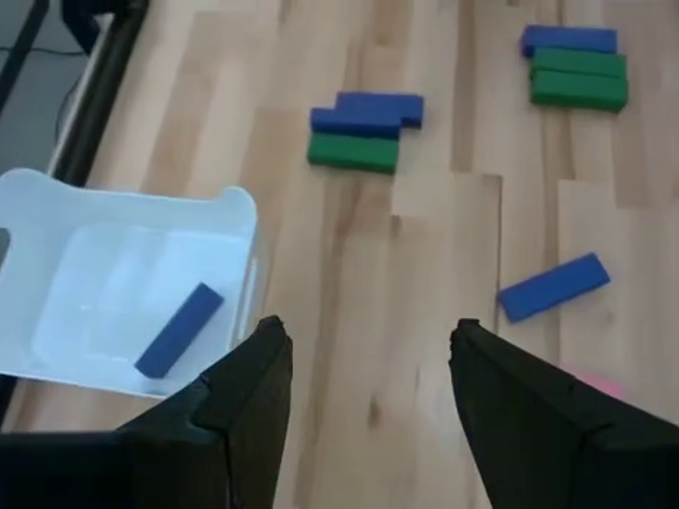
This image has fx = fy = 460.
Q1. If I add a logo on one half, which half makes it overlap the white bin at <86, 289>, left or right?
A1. left

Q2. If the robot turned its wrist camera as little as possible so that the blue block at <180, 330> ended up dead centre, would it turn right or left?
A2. left

